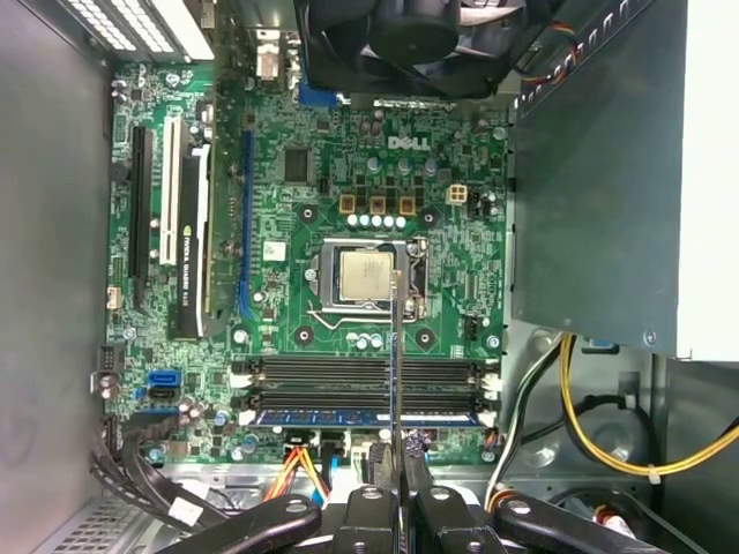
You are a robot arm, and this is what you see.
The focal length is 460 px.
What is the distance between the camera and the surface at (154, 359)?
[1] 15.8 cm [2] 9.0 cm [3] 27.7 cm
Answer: 3
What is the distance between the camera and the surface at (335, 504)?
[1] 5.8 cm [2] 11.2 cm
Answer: 2
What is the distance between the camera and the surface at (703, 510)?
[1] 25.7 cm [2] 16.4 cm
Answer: 1
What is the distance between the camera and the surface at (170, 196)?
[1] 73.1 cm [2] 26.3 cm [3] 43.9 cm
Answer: 2
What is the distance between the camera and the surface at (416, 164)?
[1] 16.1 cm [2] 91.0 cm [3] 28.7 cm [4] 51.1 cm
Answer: 3
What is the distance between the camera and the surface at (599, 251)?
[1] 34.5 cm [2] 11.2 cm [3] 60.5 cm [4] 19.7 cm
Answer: 4
